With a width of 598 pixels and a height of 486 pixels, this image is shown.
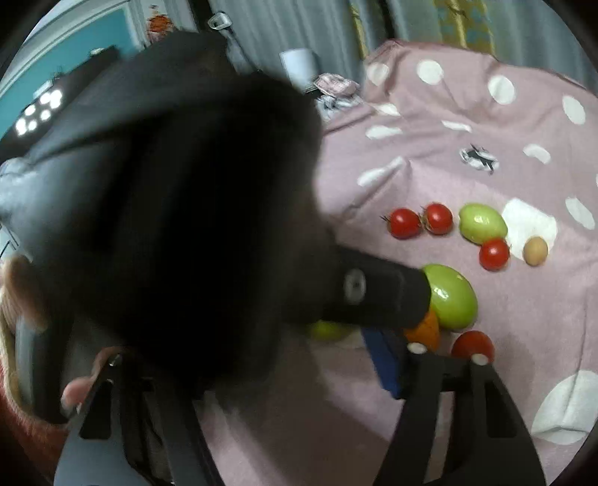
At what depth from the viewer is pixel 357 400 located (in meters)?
0.107

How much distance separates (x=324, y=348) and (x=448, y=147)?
0.357m

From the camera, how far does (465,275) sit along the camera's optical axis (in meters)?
0.148

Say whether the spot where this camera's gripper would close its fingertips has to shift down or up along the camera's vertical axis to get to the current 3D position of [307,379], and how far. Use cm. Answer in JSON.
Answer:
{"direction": "down", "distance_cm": 4.5}

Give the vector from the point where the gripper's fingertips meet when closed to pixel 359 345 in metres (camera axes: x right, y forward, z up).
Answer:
(0.036, 0.004, -0.028)

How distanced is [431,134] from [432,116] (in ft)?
0.455

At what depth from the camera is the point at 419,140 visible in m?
0.322

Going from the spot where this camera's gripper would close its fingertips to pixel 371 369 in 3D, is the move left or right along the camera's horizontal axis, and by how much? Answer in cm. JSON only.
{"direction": "right", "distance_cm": 4.2}

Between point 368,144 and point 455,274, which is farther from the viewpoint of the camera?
point 368,144

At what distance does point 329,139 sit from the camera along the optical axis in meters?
0.404

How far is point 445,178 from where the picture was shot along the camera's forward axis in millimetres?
204

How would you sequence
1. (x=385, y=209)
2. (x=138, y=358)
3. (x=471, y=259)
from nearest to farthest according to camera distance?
(x=138, y=358) < (x=471, y=259) < (x=385, y=209)

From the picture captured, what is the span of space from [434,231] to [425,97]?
0.469 m

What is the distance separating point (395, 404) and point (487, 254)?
0.425ft

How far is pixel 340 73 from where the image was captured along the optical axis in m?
0.910

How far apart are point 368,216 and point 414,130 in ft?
0.955

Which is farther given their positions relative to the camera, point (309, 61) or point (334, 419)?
point (309, 61)

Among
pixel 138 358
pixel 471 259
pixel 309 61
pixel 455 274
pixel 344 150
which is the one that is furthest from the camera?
pixel 309 61

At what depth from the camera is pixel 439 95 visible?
38.7 cm

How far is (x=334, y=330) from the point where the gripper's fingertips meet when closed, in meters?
0.028

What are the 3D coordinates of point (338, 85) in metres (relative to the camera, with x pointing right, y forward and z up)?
(0.118, 0.597, 0.514)

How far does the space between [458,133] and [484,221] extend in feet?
1.044

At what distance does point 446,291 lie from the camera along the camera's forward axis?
0.114 m

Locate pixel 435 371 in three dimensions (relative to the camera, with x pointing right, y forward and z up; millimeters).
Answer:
(44, 57, -41)

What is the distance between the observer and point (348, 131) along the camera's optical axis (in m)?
0.416

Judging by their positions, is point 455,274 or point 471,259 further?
point 471,259

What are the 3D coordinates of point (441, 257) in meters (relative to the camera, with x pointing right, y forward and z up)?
(0.118, 0.168, -0.010)
